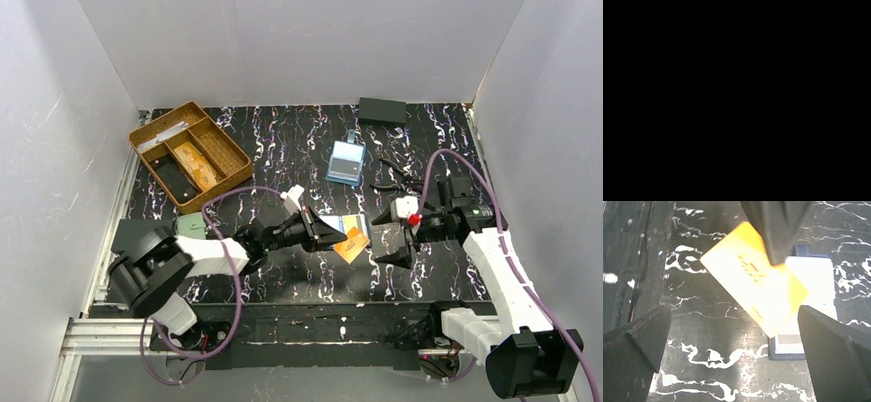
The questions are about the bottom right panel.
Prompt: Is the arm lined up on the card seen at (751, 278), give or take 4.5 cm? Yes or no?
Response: yes

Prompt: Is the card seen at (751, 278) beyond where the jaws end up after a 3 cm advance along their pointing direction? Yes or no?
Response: yes

